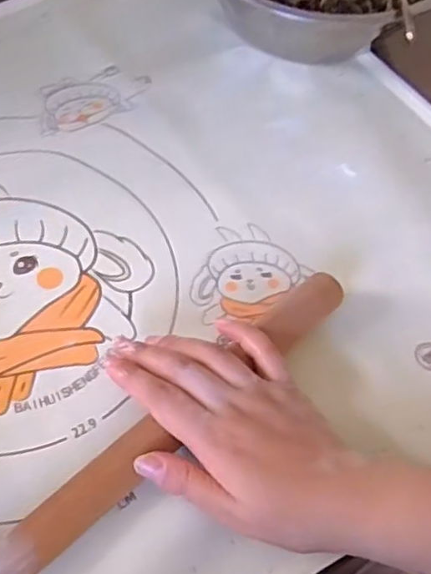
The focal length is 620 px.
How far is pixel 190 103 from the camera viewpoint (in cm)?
48.0

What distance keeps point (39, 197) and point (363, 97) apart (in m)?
0.260

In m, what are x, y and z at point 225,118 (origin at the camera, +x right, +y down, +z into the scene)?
(0.005, -0.121, 0.477)

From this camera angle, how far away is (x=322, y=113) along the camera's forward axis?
494 mm

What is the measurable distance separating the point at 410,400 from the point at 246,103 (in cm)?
25.1

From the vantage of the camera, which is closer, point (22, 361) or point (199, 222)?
point (22, 361)

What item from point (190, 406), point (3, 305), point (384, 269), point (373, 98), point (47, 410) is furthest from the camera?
point (373, 98)

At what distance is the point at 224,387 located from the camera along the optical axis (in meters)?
0.320

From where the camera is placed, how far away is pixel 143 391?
0.317m

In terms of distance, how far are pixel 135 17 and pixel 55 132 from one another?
0.461ft

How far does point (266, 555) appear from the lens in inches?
12.33

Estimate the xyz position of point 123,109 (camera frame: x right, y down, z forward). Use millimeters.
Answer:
(-70, -129, 474)

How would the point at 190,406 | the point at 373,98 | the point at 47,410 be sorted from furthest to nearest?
the point at 373,98 → the point at 47,410 → the point at 190,406

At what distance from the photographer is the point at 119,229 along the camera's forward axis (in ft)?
1.380

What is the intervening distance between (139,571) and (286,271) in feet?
0.692

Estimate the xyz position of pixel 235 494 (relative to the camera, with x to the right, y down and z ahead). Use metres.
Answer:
(0.010, 0.100, 0.292)

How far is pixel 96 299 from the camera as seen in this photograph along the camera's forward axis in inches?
15.26

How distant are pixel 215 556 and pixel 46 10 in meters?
0.447

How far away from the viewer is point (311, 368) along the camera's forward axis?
36.4cm

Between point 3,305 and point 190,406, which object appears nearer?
point 190,406

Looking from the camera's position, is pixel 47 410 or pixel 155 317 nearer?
pixel 47 410

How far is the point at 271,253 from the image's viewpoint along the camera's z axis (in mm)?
421

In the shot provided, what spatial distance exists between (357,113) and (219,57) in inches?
4.68
